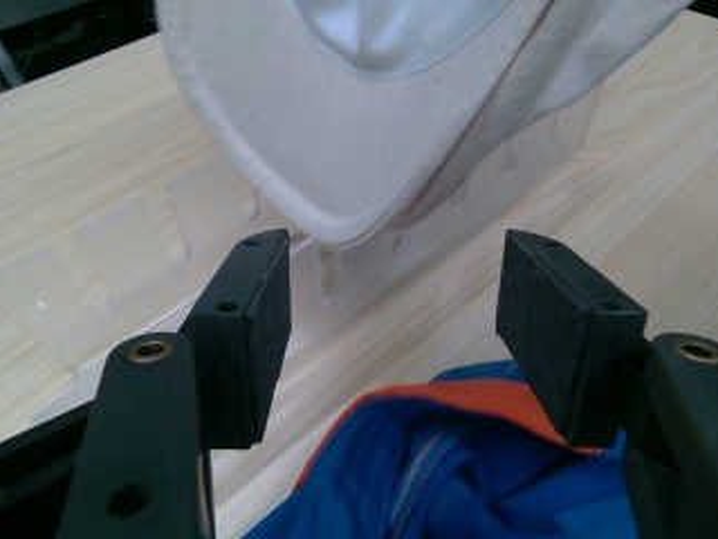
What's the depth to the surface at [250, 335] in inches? 3.0 inches
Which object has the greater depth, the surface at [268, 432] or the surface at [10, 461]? the surface at [268, 432]
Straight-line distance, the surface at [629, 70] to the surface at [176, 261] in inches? 13.7 inches
